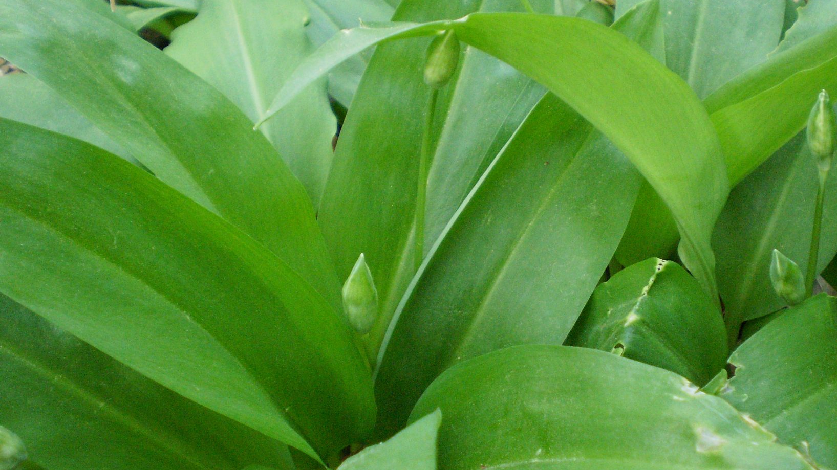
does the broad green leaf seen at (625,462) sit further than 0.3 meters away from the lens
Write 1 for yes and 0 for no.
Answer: 0
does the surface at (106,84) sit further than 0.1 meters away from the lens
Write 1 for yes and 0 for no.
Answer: 1
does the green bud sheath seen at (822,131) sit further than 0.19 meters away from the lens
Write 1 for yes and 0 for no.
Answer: 1
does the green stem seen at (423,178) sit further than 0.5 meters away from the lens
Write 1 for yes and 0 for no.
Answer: 0
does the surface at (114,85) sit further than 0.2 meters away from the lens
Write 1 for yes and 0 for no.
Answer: 1
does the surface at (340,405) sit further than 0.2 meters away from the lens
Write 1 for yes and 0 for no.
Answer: 1
